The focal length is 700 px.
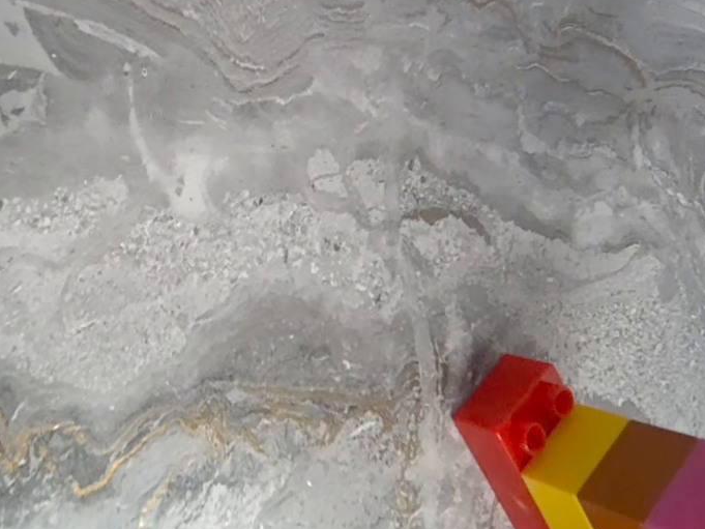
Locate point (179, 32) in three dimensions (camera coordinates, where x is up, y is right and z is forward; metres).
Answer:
(0.062, -0.049, 0.186)

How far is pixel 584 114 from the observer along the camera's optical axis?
289mm

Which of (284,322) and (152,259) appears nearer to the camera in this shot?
(152,259)

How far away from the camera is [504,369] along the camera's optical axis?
10.24 inches

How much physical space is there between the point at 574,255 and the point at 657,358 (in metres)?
0.060

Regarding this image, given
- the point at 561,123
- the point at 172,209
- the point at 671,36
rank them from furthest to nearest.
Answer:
the point at 671,36 > the point at 561,123 > the point at 172,209

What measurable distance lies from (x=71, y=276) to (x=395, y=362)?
0.110 m

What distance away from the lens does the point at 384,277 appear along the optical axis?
234 millimetres

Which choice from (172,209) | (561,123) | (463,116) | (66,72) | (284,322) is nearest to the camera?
(66,72)

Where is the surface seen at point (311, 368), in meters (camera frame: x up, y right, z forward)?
(-0.029, -0.015, 0.218)

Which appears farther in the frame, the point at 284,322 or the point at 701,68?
the point at 701,68

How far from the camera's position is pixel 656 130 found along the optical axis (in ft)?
1.033

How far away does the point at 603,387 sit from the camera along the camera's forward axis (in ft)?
0.977

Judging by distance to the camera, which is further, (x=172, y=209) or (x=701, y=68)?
(x=701, y=68)

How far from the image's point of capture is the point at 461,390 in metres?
0.255

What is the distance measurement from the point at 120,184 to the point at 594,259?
18.9 centimetres

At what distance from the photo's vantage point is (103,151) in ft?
0.572

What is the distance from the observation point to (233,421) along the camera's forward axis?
0.202 metres

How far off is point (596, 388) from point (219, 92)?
0.183 m

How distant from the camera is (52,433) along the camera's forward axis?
170 mm

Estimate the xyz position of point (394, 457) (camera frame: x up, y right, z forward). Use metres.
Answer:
(-0.057, 0.010, 0.238)

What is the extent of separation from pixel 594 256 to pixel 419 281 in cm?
8.5

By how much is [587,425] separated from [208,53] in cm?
16.0
